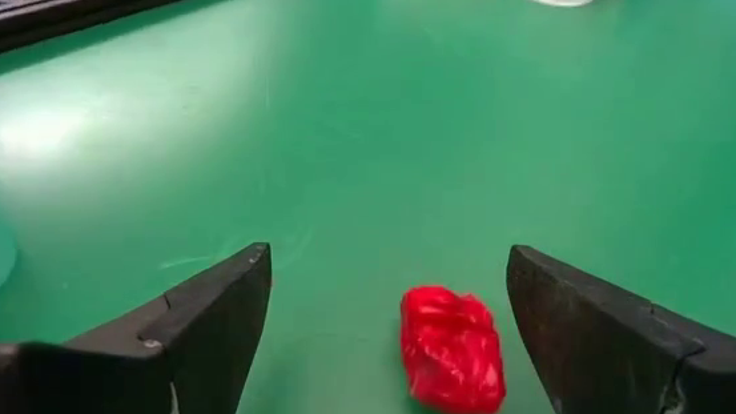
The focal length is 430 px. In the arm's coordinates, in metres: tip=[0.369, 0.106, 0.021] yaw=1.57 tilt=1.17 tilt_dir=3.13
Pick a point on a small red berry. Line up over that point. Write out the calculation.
Small red berry: at (453, 350)
Where the gripper would land: (370, 332)
Gap right in the image ≈ 0.019 m
Gap up in the image ≈ -0.015 m
Image right, in the arm's axes = (cos(yaw), sin(yaw)) = (cos(1.57), sin(1.57)) = (0.001, 1.000)
Image up, in the arm's axes = (-sin(yaw), cos(yaw)) = (-1.000, 0.001)
Move = gap right × image right + gap up × image up = 0.019 × (0.001, 1.000) + (-0.015) × (-1.000, 0.001) = (0.015, 0.019) m
Target = tip + move = (0.369, 0.106) + (0.015, 0.019) = (0.384, 0.125) m
Distance to move = √(0.015² + 0.019²) = 0.024 m
Lined up to begin with (within 0.02 m)? 0.024 ≥ 0.02, so no
